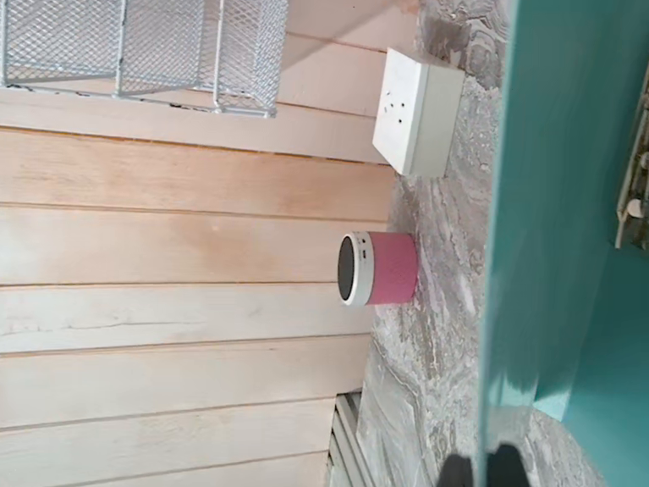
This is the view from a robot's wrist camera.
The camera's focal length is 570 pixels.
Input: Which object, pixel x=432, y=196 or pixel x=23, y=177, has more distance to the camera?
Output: Pixel x=23, y=177
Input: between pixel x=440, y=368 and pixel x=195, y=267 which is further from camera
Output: Pixel x=195, y=267
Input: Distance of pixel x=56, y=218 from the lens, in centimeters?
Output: Roughly 61.8 centimetres
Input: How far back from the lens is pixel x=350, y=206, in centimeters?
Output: Roughly 66.8 centimetres
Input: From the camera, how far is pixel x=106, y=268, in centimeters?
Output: Roughly 64.3 centimetres
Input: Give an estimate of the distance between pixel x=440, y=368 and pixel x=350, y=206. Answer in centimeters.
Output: Roughly 25.2 centimetres
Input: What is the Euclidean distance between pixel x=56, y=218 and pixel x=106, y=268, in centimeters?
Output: Roughly 6.4 centimetres
